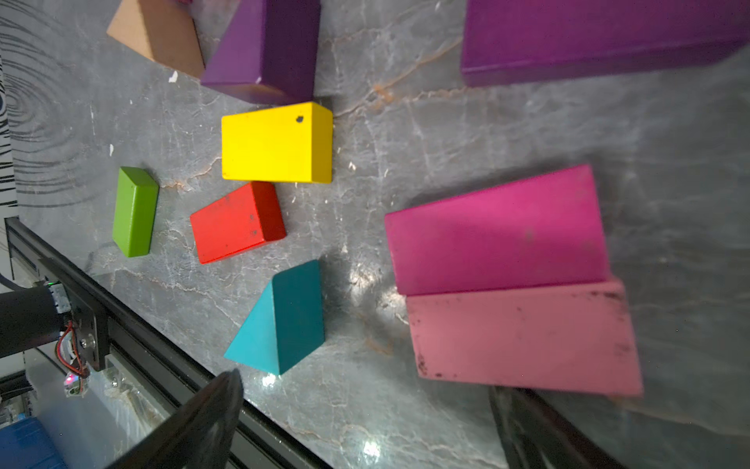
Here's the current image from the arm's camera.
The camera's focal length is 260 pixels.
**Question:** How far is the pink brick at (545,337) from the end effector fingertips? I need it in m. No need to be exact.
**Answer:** 0.06 meters

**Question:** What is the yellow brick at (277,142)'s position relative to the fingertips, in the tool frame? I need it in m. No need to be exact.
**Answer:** 0.04 meters to the left, 0.07 meters up, 0.06 meters forward

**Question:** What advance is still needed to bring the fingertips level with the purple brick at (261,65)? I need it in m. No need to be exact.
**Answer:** 0.05 meters

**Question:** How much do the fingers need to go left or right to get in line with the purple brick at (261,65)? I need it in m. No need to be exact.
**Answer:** 0.04 meters to the left

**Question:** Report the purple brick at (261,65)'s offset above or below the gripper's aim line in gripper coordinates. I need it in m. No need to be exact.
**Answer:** 0.10 meters up

